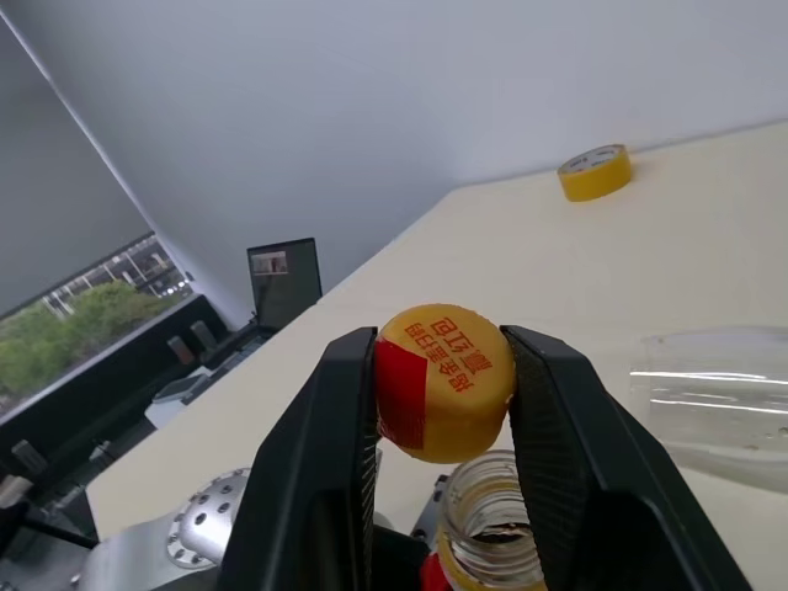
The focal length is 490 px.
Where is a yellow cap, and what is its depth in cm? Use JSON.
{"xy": [443, 379], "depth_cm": 8.3}
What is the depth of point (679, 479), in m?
0.061
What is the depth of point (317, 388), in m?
0.072
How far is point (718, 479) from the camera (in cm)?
24.9
